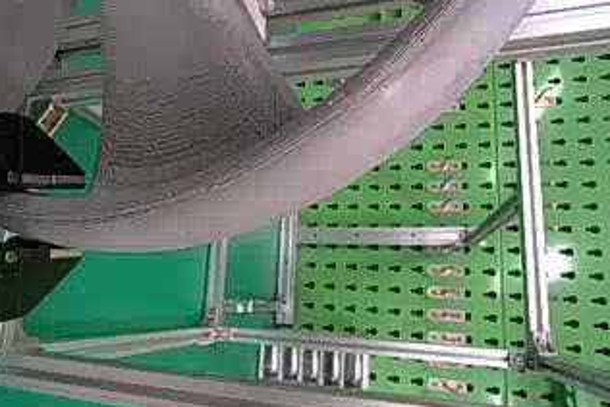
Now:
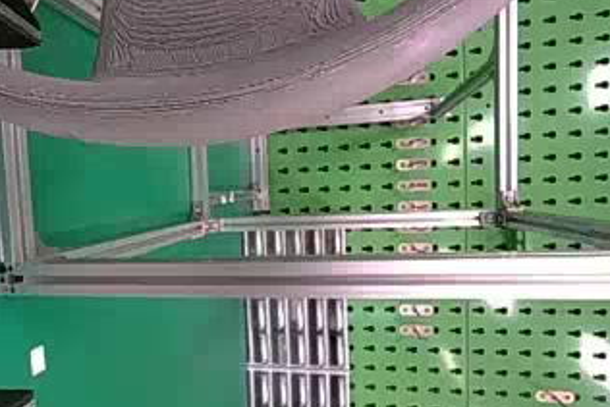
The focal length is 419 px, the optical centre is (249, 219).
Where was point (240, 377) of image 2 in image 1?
out of view
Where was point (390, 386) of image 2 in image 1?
out of view
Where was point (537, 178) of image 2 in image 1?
[586, 322]
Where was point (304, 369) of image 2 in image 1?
out of view
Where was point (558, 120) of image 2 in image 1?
[606, 262]
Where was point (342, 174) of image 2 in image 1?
[370, 295]
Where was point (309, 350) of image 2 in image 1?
out of view
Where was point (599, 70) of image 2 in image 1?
out of view
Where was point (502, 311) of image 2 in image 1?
out of view
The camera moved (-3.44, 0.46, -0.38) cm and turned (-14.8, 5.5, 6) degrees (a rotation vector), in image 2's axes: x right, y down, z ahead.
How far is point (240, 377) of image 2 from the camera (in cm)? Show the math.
Match in image 1: out of view, so can't triangulate
Depth: about 88.9 cm
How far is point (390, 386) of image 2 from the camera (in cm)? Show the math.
Match in image 1: out of view, so can't triangulate
Depth: about 103.2 cm
